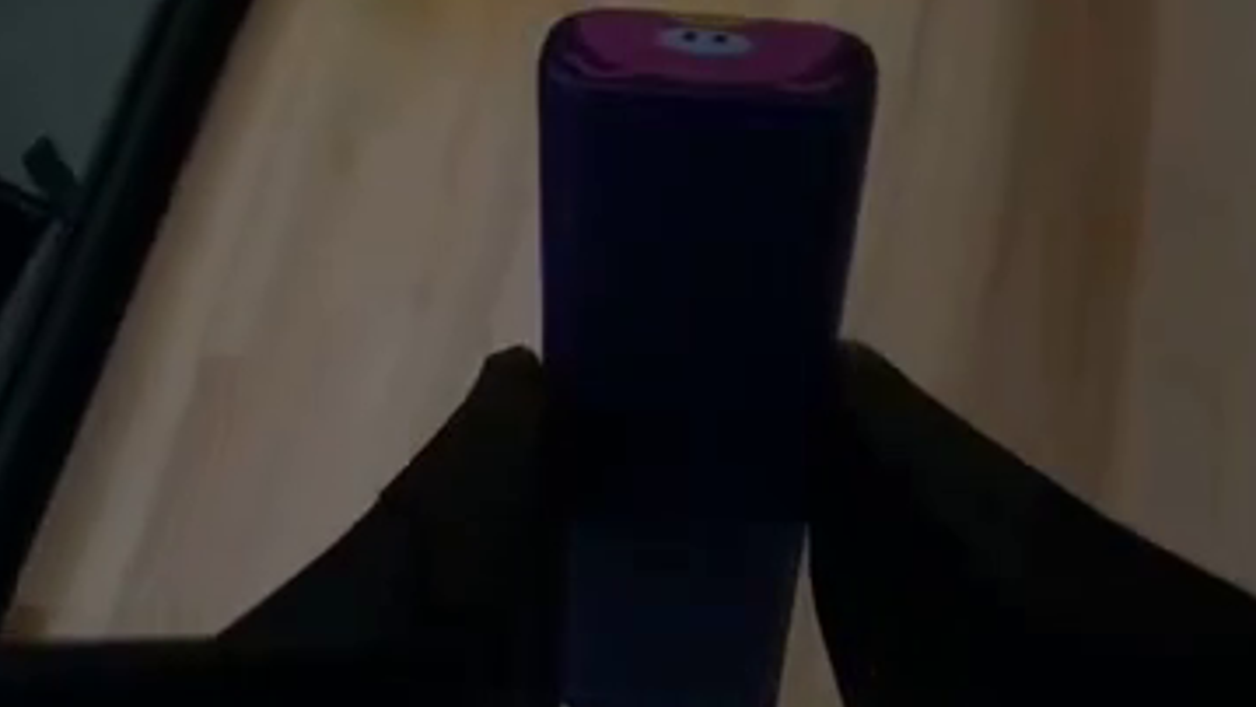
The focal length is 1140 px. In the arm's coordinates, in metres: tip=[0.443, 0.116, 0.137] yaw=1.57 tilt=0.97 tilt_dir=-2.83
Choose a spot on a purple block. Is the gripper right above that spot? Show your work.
Purple block: pixel (690, 327)
Going straight down, the gripper lands at: (689, 407)
Error right in the image: about 0.007 m
Error up in the image: about -0.001 m
Image right, in the arm's axes = (cos(yaw), sin(yaw)) = (cos(1.57), sin(1.57)) = (0.001, 1.000)
Image up, in the arm's axes = (-sin(yaw), cos(yaw)) = (-1.000, 0.001)
Move = error right * image right + error up * image up = 0.007 * (0.001, 1.000) + (-0.001) * (-1.000, 0.001) = (0.001, 0.007) m
Goal = tip + move = (0.443, 0.116) + (0.001, 0.007) = (0.444, 0.123) m
Distance to move = sqrt(0.001^2 + 0.007^2) = 0.007 m
Lined up (within 0.02 m)? 0.007 < 0.02, so yes
